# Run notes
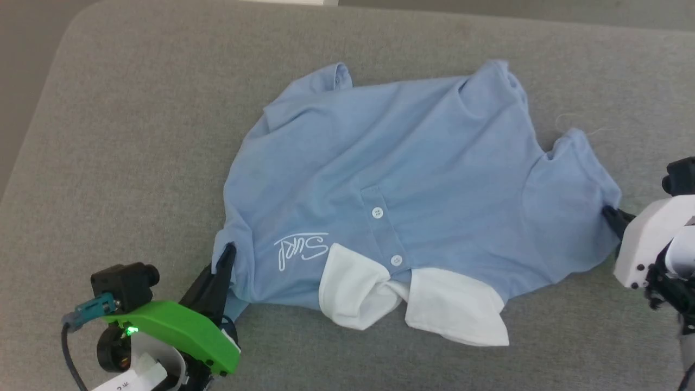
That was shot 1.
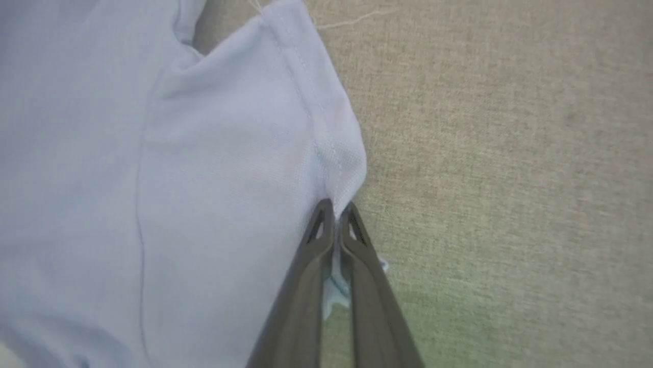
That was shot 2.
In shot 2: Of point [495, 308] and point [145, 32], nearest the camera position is point [495, 308].
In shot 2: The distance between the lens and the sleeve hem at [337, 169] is ten centimetres.
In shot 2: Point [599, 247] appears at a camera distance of nine centimetres.
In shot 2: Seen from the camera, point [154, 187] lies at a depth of eleven centimetres.
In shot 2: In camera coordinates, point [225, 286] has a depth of ten centimetres.
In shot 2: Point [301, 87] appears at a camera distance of eleven centimetres.
